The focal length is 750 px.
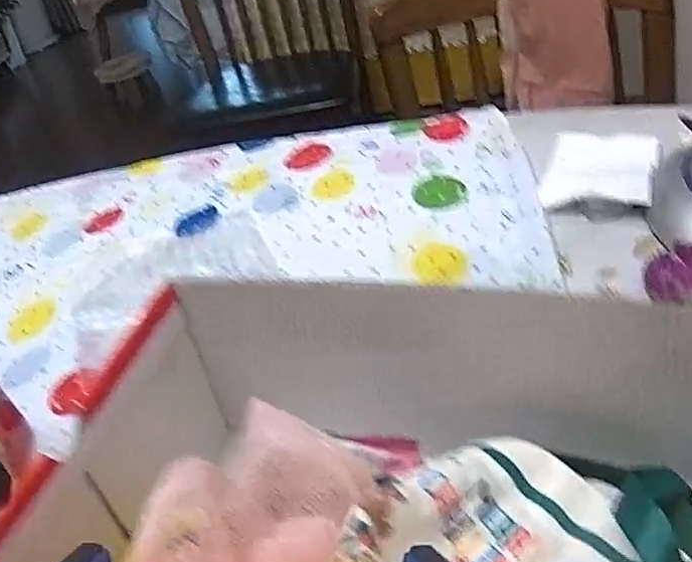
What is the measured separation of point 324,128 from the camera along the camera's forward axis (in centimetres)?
158.9

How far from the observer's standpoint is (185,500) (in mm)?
230

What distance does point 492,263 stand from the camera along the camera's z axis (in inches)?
19.07

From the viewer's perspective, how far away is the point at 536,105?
3.450ft

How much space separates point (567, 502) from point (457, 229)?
0.919 ft

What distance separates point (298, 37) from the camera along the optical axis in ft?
6.15

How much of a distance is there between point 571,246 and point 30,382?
0.38 metres

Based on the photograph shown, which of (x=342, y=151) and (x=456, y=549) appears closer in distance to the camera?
(x=456, y=549)

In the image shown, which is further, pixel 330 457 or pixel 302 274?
pixel 302 274

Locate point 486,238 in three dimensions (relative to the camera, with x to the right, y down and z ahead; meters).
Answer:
(0.096, -0.030, 0.507)

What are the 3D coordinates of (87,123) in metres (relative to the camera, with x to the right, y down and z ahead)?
(-1.112, -0.717, 3.108)

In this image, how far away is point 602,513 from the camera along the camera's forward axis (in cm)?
26.5

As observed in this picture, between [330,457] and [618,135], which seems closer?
[330,457]

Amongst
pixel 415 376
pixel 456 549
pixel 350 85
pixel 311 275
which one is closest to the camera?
pixel 456 549

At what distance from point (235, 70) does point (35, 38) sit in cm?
326.0

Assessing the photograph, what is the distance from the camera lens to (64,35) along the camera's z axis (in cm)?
453.8

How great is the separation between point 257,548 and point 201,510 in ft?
0.07

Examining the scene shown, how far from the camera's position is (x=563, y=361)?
0.30 meters

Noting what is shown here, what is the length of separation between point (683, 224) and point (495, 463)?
0.26 m

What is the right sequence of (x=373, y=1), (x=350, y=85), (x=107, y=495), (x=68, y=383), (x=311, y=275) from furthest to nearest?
(x=373, y=1) → (x=350, y=85) → (x=311, y=275) → (x=68, y=383) → (x=107, y=495)

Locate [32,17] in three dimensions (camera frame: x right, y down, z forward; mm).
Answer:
(-1990, -1798, 4424)

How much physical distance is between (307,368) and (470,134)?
0.35 metres

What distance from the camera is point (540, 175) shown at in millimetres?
557
